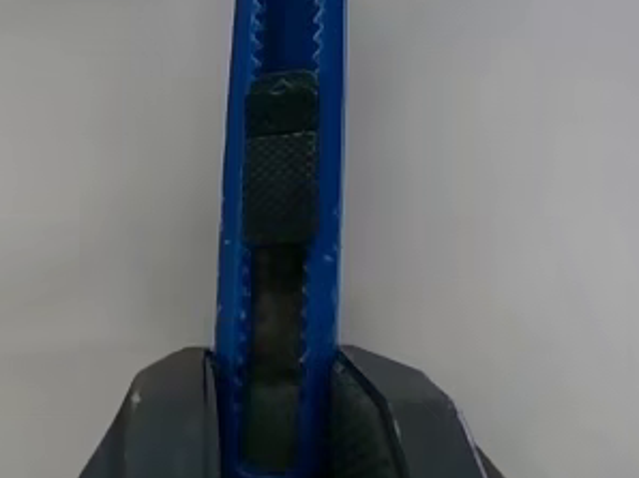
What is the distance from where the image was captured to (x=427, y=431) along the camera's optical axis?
0.076 metres

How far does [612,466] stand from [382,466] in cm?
3.0

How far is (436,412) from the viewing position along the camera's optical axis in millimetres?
80

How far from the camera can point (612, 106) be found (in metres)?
0.118

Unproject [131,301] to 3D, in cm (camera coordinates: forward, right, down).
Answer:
(10.0, -2.3, 0.7)

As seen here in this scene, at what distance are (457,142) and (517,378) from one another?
3.3 centimetres

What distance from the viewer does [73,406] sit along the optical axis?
9.3cm

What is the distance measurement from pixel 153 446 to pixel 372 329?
3.3cm

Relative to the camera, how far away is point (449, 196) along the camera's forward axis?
0.350 feet

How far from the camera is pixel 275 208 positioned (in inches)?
3.80

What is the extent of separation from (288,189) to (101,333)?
0.091 feet

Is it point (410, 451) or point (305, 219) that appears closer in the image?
point (410, 451)

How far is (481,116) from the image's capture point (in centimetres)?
11.4

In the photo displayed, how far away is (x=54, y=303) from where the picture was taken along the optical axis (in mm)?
102

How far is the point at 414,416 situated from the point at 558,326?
2.8cm

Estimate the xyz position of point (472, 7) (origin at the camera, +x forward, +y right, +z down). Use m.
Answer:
(0.125, 0.021, -0.032)

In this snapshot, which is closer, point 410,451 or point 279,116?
point 410,451

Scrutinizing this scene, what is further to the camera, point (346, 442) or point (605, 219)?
point (605, 219)

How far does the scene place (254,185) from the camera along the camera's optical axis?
9.8cm

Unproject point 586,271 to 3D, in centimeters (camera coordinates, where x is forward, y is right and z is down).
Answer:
(10.3, 3.1, 0.4)
